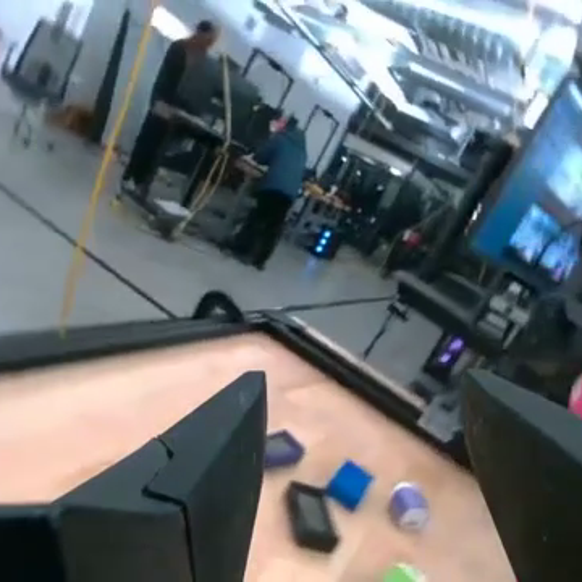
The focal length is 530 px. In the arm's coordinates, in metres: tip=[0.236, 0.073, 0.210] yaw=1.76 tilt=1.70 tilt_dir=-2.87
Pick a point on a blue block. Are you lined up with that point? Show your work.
Blue block: at (350, 482)
Where the gripper would land if it went straight down: below the image
Gap right in the image ≈ 0.139 m
Gap up in the image ≈ 0.363 m
Image right, in the arm's axes = (cos(yaw), sin(yaw)) = (cos(1.76), sin(1.76)) = (-0.188, 0.982)
Image up, in the arm's axes = (-sin(yaw), cos(yaw)) = (-0.982, -0.188)
Move = gap right * image right + gap up * image up = 0.139 * (-0.188, 0.982) + 0.363 * (-0.982, -0.188) = (-0.383, 0.068) m
Goal = tip + move = (0.236, 0.073) + (-0.383, 0.068) = (-0.147, 0.141) m
Distance to move = sqrt((-0.383)^2 + 0.068^2) = 0.389 m
Lined up (within 0.02 m)? 0.389 >= 0.02, so no
